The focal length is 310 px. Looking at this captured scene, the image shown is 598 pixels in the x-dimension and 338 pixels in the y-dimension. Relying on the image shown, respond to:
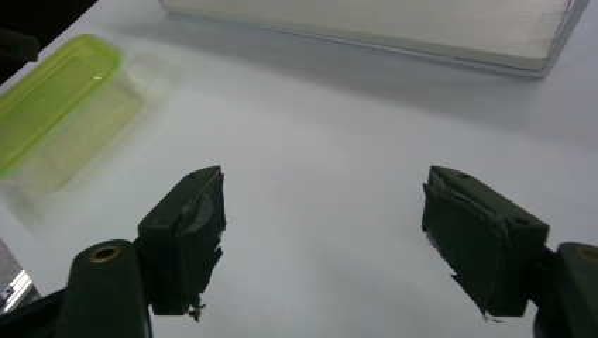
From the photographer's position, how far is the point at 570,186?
0.534 ft

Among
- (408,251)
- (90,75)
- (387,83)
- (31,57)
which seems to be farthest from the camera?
(31,57)

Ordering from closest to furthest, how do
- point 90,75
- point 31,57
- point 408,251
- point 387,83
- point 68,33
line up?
point 408,251 → point 387,83 → point 90,75 → point 31,57 → point 68,33

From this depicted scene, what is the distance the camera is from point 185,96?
293mm

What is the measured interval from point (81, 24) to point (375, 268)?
520 mm

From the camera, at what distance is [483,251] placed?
0.241 feet

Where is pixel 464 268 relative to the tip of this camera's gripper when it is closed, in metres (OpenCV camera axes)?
(0.035, 0.020, -0.031)

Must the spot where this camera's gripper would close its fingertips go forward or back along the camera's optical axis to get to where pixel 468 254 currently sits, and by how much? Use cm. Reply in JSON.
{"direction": "back", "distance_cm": 3.3}

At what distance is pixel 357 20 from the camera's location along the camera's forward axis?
0.25 meters

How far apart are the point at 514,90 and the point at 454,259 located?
0.549ft

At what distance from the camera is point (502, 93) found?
20.0 centimetres

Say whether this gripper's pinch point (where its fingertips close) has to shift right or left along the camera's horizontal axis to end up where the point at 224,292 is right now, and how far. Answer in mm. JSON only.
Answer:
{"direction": "left", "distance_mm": 54}

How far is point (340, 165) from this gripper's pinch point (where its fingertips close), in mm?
99

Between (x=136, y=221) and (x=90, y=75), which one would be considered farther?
(x=90, y=75)

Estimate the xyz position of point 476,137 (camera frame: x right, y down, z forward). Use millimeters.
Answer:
(111, -20, 191)

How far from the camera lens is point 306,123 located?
235mm

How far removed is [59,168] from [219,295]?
0.22 m

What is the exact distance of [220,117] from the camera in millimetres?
265

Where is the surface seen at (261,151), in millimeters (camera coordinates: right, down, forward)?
(-28, -13, 235)

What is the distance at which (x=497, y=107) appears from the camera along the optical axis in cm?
19.6

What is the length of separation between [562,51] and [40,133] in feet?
1.29

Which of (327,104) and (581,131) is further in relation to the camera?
(327,104)

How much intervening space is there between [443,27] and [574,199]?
0.14 m

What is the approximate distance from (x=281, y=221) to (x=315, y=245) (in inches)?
1.12

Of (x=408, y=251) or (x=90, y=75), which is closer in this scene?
(x=408, y=251)

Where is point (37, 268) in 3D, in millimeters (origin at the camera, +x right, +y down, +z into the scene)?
(-206, 79, 240)

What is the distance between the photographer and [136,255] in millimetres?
66
